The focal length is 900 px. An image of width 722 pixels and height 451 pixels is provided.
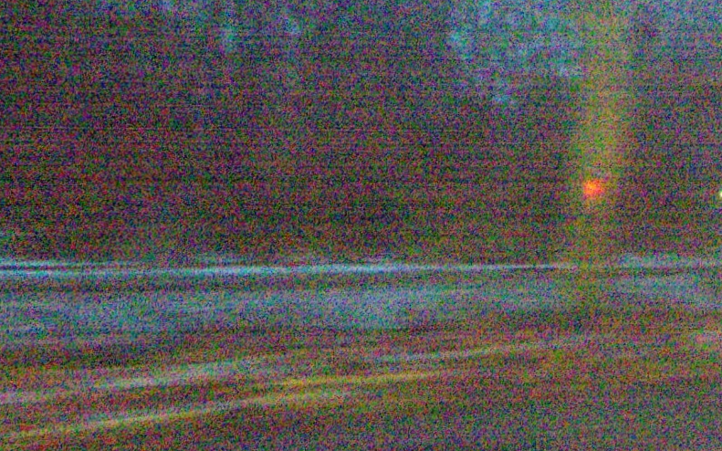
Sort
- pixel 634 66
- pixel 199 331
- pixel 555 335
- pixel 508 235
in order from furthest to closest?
pixel 634 66
pixel 508 235
pixel 199 331
pixel 555 335

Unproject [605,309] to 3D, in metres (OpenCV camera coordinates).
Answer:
(2.32, 0.78, 8.34)

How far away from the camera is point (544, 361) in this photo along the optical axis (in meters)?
6.84

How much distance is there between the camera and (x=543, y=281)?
9107 mm

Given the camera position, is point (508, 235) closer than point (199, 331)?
No

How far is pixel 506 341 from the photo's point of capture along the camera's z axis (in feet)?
24.1

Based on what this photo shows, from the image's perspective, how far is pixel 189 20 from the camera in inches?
326

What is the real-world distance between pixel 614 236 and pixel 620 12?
7.03ft

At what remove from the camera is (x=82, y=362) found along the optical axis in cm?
703

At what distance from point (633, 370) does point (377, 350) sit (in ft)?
6.59

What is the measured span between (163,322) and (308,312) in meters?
1.17

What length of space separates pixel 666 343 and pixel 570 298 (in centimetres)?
113

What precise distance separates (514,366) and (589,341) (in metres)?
0.93

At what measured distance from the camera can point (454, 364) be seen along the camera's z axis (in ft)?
22.2

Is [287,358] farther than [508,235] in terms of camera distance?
No

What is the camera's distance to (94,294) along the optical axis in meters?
7.98

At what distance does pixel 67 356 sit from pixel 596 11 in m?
5.16

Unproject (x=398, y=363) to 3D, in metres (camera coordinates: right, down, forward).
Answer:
(0.29, 0.97, 6.68)

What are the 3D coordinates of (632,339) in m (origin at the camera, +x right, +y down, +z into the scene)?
(2.32, 0.95, 7.47)

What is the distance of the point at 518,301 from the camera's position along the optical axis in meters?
8.73

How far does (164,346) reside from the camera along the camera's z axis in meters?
7.50

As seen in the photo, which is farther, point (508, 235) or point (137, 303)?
point (508, 235)

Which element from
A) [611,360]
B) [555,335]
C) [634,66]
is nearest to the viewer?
[611,360]
